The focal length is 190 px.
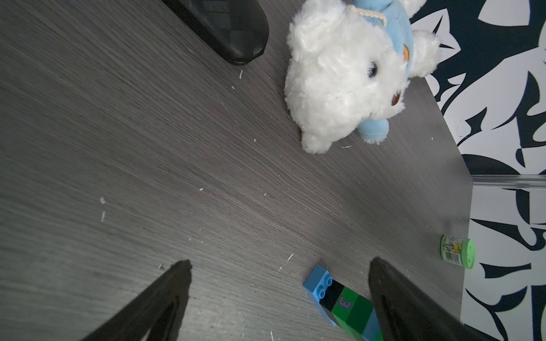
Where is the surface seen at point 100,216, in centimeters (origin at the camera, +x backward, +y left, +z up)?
(-13.8, 12.9, -3.6)

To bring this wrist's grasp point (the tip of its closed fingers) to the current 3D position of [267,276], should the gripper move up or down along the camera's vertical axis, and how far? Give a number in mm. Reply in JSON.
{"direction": "down", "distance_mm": 67}

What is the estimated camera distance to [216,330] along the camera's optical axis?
0.180 metres

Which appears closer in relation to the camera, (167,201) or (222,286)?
(167,201)

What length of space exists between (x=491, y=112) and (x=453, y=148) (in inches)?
4.75

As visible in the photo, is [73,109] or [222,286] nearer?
[73,109]

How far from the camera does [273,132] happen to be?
0.735 feet

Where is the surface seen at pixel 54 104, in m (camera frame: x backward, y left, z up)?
(-0.128, 0.151, 0.038)

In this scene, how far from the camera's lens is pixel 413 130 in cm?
43.7

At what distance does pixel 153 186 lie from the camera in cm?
15.7

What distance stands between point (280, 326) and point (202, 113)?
0.235m

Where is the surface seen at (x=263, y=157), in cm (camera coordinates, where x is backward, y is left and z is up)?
(-21.5, 1.6, 0.7)

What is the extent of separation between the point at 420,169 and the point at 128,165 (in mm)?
544

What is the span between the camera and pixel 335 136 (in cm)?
21.2

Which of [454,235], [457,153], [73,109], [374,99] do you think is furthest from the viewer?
[457,153]

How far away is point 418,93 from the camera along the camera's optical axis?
464 millimetres

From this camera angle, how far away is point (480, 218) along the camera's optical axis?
0.690m

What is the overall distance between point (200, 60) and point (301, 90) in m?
0.099

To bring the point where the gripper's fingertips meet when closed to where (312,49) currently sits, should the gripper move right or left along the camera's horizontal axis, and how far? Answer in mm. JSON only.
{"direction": "right", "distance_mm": 29}

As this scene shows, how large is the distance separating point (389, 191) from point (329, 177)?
0.171 metres

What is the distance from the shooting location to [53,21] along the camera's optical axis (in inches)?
5.12

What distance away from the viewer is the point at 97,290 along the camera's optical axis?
136mm

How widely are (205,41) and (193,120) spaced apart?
71 mm

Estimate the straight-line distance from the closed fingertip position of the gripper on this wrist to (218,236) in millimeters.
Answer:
107

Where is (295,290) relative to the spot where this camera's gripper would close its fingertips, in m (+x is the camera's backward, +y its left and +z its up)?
(-0.137, -0.021, -0.094)

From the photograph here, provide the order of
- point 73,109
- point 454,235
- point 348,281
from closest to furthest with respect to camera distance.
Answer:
point 73,109 → point 348,281 → point 454,235

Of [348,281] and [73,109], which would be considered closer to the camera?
[73,109]
